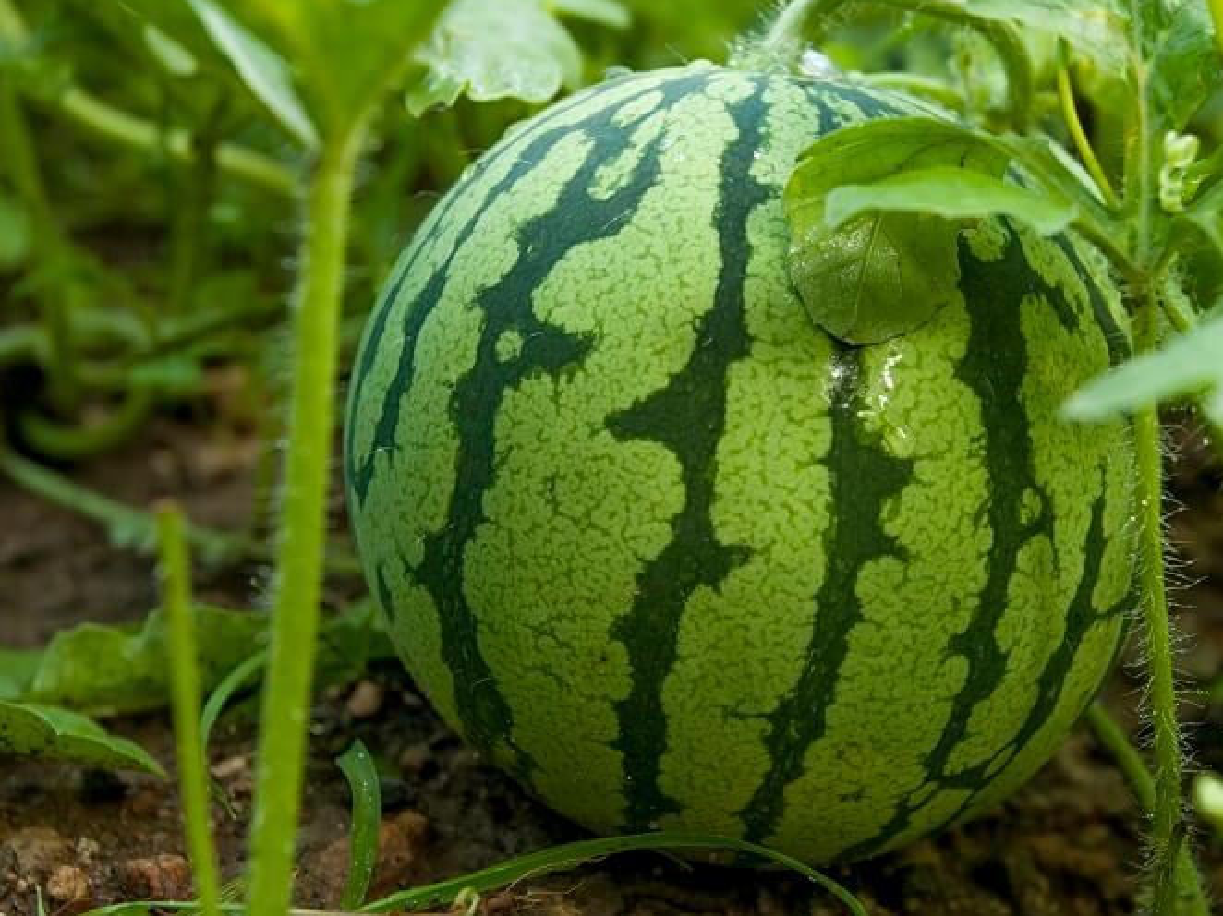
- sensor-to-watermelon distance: 622 millimetres
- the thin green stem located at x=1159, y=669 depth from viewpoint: 638 millimetres
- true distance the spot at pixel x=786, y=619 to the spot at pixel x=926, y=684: 40 millimetres
